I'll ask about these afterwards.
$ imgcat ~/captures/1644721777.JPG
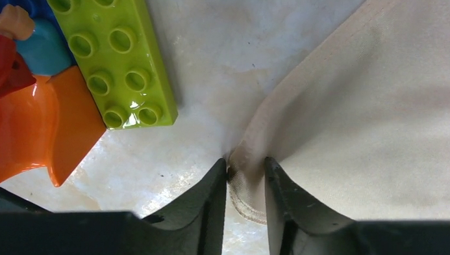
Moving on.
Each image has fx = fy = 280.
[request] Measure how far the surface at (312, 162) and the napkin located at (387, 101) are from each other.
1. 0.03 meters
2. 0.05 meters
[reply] 2
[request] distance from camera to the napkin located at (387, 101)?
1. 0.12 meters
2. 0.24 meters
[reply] 1
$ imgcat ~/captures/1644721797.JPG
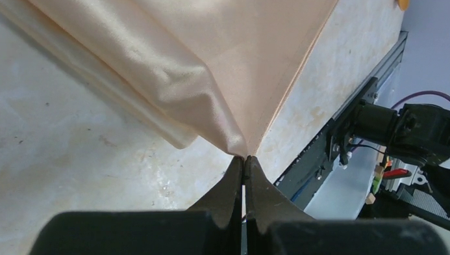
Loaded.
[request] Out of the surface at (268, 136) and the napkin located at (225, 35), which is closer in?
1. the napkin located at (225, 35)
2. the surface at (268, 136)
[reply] 1
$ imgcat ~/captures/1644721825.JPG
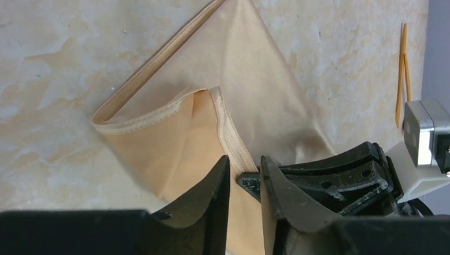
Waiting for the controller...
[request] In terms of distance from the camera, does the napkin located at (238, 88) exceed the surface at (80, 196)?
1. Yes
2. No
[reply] 1
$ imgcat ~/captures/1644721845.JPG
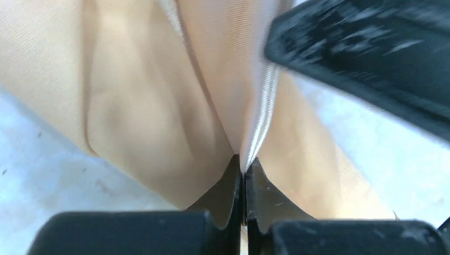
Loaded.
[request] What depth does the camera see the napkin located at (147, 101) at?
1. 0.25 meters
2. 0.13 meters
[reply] 2
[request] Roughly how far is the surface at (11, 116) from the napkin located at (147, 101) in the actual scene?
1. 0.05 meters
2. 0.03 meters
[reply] 1
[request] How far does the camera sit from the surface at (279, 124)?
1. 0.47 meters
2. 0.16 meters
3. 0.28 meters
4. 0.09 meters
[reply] 2
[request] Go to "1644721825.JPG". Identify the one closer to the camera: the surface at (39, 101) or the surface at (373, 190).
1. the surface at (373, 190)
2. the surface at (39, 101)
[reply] 2
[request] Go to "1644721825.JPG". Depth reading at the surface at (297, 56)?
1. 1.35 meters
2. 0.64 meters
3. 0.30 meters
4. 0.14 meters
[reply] 3
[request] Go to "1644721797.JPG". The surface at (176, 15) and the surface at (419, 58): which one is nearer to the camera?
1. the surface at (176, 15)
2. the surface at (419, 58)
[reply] 1
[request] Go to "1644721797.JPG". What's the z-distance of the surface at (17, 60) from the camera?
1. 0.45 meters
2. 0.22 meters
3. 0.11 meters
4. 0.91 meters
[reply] 3
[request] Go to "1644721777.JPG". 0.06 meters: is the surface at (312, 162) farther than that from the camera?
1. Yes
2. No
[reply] 1
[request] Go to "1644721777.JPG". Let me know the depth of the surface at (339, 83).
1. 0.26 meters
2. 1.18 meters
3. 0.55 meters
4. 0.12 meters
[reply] 4
